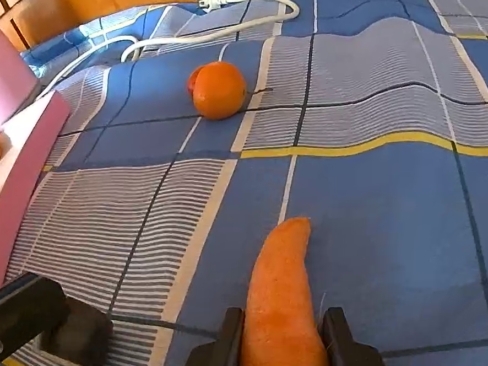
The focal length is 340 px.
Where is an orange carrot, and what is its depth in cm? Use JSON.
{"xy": [283, 338], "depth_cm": 9.4}
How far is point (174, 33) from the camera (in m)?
0.346
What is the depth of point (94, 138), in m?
0.249
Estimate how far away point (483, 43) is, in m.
0.224
